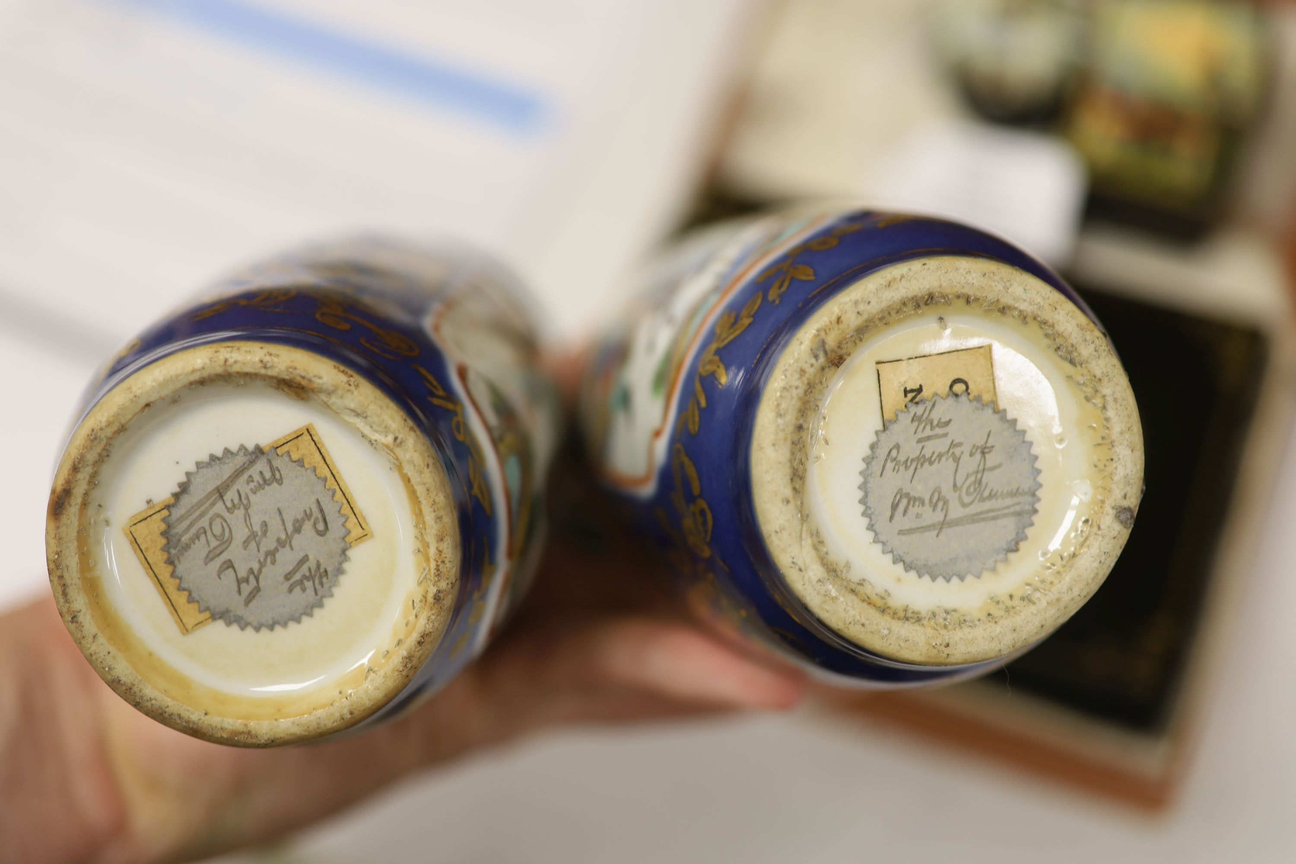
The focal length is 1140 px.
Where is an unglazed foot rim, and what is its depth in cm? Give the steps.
Pixel: (162, 675)
Edges: (49, 504), (454, 593)
Size in the image = sqrt((454 - 49)**2 + (593 - 504)**2) = 415 px
True size ~ 5.7 cm
Distance = focal length * true size / size in the image = 1140 * 5.7 / 415 = 15.7 cm
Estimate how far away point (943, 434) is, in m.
0.158
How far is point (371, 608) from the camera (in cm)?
16.1
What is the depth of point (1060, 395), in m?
0.160
